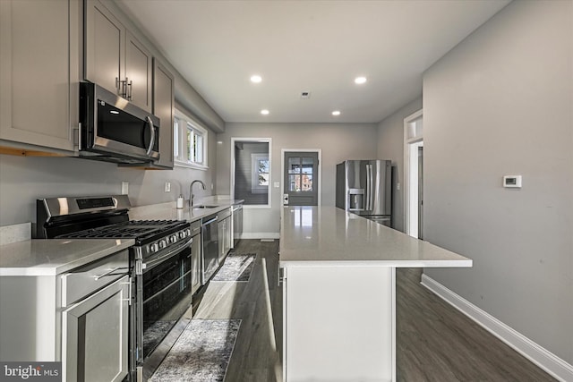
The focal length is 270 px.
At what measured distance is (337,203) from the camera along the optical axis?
5805mm

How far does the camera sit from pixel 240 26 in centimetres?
234

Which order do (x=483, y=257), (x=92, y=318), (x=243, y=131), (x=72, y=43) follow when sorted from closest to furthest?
(x=92, y=318) → (x=72, y=43) → (x=483, y=257) → (x=243, y=131)

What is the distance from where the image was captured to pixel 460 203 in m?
2.65

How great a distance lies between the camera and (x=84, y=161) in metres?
2.02

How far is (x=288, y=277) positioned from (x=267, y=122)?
4861 millimetres

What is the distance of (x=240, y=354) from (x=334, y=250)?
119 centimetres

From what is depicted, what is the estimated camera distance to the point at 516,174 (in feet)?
6.68

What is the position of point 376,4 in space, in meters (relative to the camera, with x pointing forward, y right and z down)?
(2.04, 0.67, -1.40)

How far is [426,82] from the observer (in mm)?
3238

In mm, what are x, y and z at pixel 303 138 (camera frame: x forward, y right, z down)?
(5934, 360, -1148)

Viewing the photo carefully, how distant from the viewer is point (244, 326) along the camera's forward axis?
2.31 meters

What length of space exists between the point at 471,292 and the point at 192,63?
11.9 ft

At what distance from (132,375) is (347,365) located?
1217 mm

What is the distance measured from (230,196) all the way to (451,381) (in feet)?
16.2

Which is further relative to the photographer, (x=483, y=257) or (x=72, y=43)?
(x=483, y=257)

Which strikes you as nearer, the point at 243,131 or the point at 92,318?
the point at 92,318

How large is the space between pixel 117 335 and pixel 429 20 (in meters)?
3.11

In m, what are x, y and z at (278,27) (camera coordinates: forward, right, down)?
(2.34, -0.07, -1.41)

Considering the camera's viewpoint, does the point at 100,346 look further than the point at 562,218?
No

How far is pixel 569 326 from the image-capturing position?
1645mm

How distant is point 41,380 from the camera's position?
1.07 metres

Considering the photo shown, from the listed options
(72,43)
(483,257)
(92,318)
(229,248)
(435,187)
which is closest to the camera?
(92,318)
